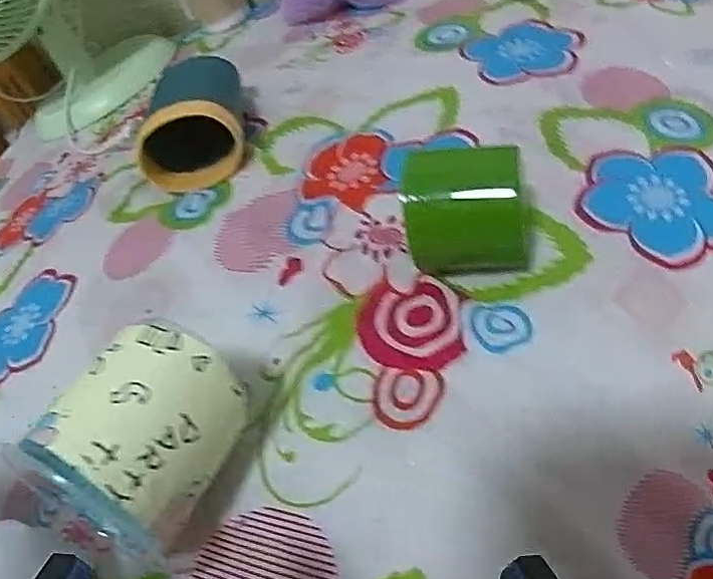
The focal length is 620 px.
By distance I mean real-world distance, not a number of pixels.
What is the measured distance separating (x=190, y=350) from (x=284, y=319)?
77mm

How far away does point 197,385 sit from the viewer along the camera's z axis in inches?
7.92

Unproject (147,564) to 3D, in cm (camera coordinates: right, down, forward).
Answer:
(-8.1, 10.6, 21.3)

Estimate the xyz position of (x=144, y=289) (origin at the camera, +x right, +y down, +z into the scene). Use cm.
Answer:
(-11.8, -0.2, 33.2)

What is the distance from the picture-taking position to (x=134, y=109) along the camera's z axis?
20.97 inches

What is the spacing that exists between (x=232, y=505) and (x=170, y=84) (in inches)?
11.37

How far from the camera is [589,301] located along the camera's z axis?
235mm

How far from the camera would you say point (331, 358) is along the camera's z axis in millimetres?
255

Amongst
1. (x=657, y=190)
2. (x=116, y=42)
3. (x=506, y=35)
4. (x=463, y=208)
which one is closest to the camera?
(x=463, y=208)

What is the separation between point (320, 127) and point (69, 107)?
1.046 feet

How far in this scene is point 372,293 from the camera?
27.3 cm

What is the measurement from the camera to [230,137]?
39.9 centimetres

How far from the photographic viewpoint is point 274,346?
10.63 inches

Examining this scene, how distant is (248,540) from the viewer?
209 millimetres

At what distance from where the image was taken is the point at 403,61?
41.8cm

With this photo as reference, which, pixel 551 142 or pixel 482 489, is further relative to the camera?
pixel 551 142

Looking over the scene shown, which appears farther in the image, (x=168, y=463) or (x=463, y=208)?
(x=463, y=208)

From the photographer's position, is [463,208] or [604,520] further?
[463,208]

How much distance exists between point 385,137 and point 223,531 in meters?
0.238

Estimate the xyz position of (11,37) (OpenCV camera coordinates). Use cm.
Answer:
(-29.9, -24.4, 46.6)

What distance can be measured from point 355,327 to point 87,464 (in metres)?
0.127

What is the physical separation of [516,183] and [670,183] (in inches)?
3.86

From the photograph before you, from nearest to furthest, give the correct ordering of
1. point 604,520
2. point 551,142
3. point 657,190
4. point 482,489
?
point 604,520 → point 482,489 → point 657,190 → point 551,142
